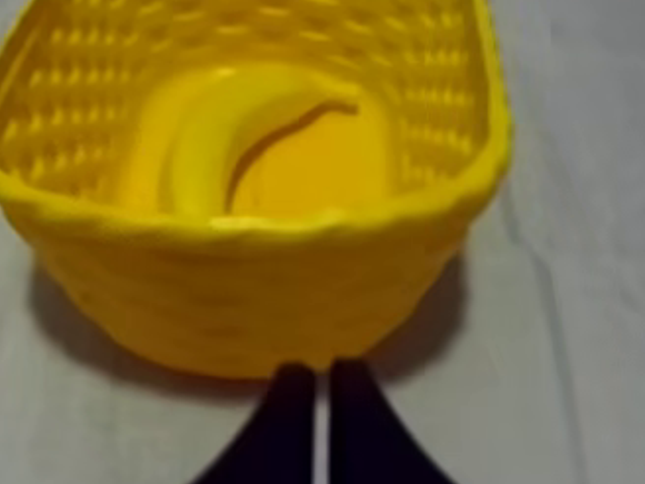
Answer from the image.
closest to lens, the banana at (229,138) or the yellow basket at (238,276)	yellow basket
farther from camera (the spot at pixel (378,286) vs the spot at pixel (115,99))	spot at pixel (115,99)
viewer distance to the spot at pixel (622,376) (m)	0.31
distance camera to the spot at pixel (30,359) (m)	0.29
